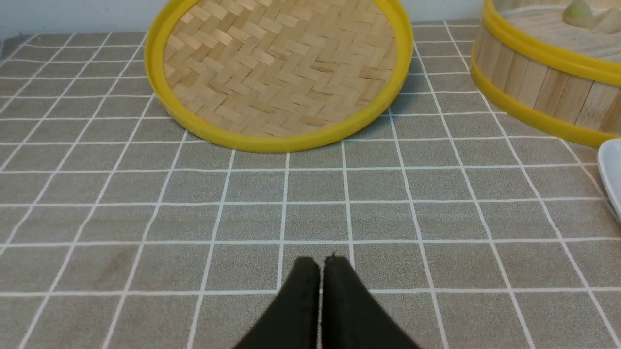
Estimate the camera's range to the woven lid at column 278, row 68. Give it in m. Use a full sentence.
From the lens, the woven lid at column 278, row 68 is about 0.44 m away.

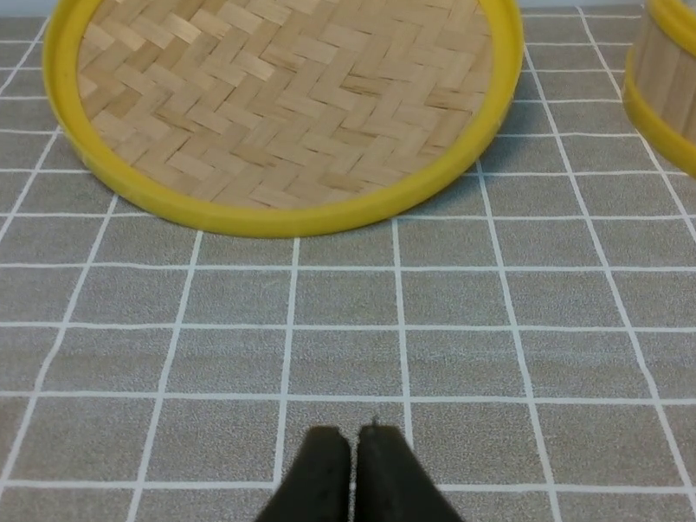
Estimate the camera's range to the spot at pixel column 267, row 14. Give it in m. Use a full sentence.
From the lens, the spot at pixel column 267, row 14 is about 0.47 m away.

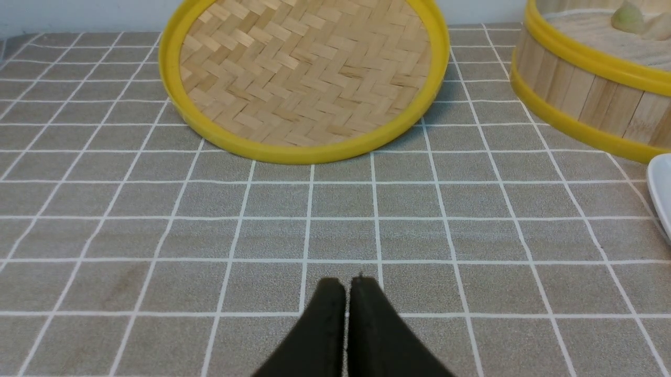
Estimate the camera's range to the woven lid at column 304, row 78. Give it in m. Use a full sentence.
From the lens, the woven lid at column 304, row 78 is about 0.44 m away.

